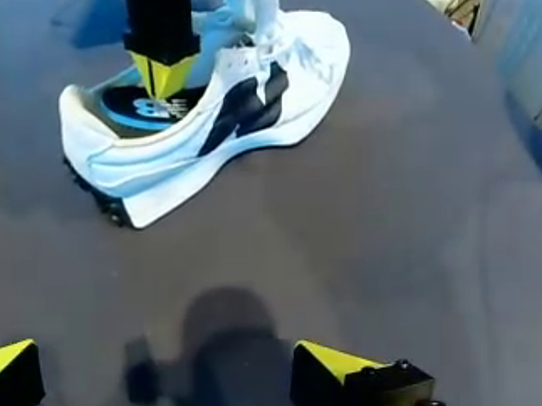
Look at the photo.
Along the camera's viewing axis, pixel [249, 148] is 32 centimetres out.
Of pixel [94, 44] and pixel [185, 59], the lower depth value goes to pixel [185, 59].
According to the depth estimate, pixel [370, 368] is 8 centimetres from the camera.
